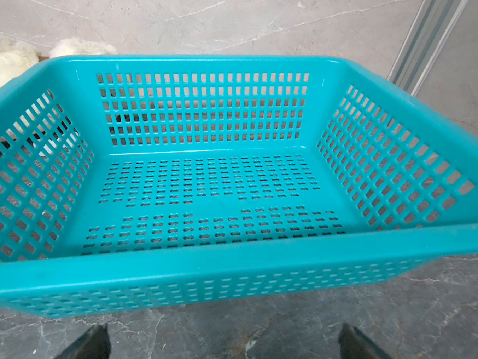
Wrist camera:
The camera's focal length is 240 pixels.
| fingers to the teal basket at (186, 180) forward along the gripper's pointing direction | 0.19m |
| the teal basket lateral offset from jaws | Left by 0.05m |
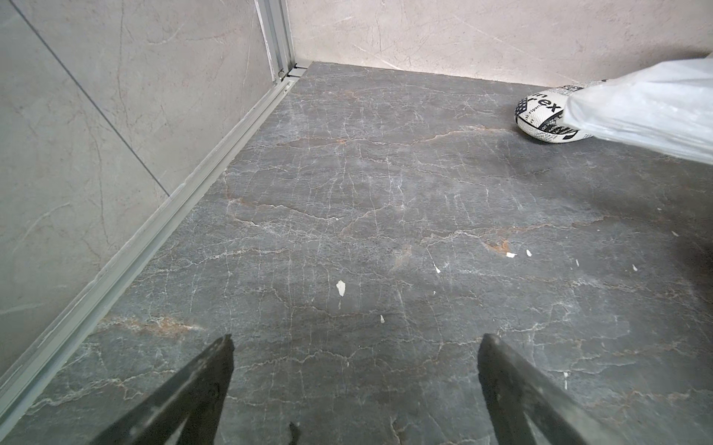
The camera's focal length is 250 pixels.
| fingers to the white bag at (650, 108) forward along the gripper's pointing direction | 0.10m |
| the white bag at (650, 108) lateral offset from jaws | Right by 0.18m |
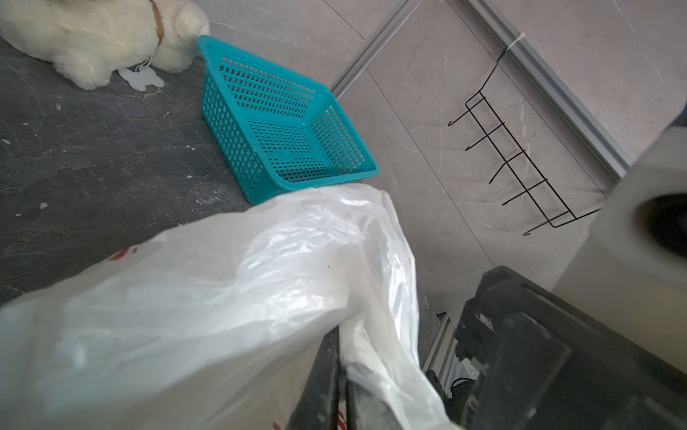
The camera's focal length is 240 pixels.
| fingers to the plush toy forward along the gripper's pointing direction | 0.27m |
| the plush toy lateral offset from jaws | Left by 0.29m |
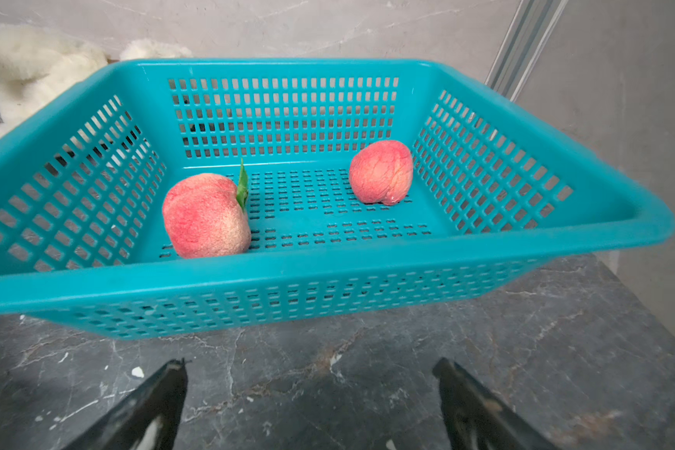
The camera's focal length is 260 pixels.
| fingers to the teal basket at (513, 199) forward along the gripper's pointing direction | 0.12m |
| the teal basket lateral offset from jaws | Right by 0.15m |
